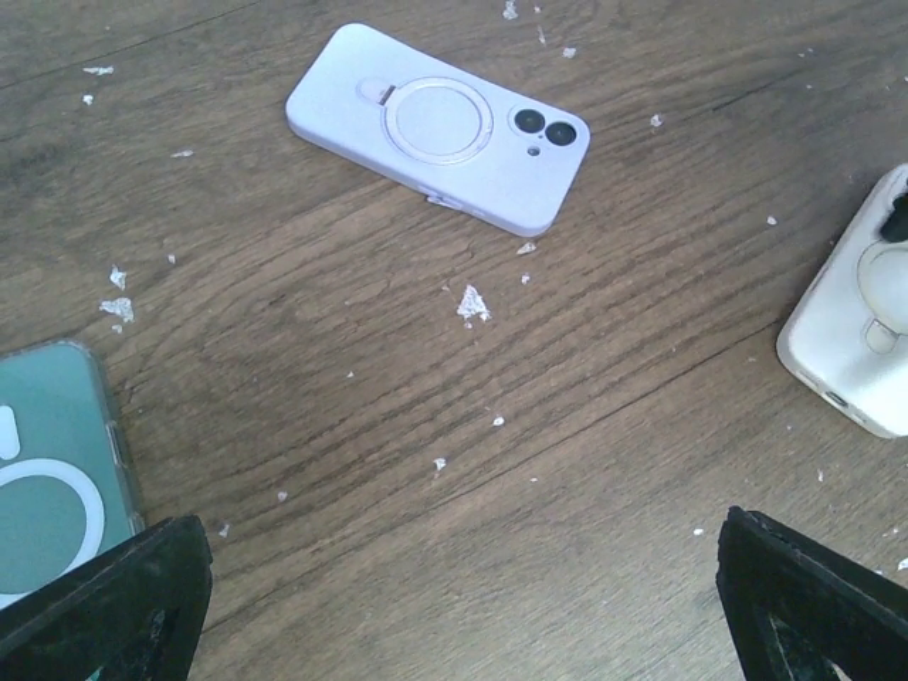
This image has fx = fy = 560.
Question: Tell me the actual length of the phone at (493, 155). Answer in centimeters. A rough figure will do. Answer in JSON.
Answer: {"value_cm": 15}

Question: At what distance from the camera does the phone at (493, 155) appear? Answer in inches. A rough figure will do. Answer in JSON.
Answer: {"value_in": 11}

